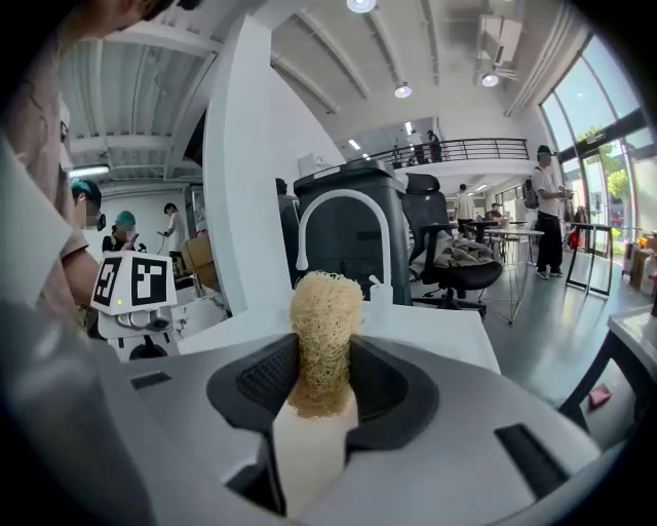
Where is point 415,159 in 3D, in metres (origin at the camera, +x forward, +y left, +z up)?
(4.623, -3.257, 3.635)

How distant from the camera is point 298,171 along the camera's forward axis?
2059 millimetres

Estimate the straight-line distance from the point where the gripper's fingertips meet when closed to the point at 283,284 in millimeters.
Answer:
621

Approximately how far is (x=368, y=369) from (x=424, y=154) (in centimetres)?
676.6

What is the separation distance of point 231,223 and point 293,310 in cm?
52.3

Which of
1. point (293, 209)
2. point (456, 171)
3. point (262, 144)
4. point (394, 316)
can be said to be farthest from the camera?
point (456, 171)

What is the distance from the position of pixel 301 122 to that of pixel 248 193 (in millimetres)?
2649

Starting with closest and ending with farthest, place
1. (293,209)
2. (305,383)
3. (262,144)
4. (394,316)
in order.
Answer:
(305,383) < (394,316) < (262,144) < (293,209)

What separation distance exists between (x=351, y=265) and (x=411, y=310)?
14.90 inches

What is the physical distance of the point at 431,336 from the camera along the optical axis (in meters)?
0.301

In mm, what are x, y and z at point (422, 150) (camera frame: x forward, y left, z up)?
(4389, -3490, 3940)

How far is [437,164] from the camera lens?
13.853 feet

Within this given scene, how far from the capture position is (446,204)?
110.7 centimetres

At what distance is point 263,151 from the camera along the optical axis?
574 mm

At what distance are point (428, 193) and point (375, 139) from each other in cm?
535.4

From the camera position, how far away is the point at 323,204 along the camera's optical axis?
0.746 metres

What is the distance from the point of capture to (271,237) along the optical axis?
2.088ft

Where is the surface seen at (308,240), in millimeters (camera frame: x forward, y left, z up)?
(827, 94, 100)

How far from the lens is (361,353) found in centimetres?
8.3

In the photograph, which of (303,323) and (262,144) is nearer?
(303,323)

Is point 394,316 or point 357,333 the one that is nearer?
point 357,333

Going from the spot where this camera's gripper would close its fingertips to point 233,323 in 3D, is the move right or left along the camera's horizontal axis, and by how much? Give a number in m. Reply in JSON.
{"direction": "left", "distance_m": 0.303}

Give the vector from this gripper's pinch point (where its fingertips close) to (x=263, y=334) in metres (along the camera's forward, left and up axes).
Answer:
(0.368, 0.205, -0.202)

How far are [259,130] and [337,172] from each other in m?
0.405

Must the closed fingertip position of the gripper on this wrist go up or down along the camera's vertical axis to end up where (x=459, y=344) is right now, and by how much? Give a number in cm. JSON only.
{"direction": "down", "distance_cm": 13.2}

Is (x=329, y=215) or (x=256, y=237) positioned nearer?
(x=256, y=237)

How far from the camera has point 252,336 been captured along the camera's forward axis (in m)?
0.455
